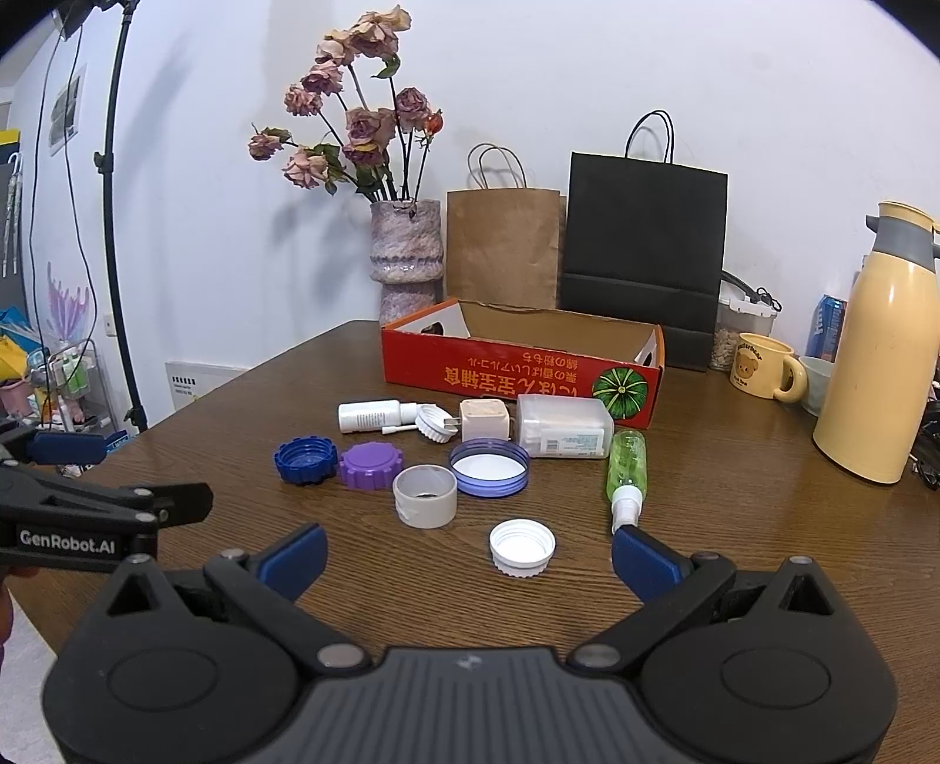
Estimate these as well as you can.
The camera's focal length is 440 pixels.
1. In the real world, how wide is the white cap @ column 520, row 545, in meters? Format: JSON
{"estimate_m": 0.040}
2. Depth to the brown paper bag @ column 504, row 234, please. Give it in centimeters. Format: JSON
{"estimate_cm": 69.9}
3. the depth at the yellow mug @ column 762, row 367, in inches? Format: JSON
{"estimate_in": 21.1}
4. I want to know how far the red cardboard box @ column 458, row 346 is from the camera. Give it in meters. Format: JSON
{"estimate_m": 0.490}
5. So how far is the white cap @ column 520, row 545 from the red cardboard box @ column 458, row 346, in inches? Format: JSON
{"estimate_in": 11.1}
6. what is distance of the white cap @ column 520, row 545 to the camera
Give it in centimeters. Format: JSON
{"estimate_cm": 26.7}
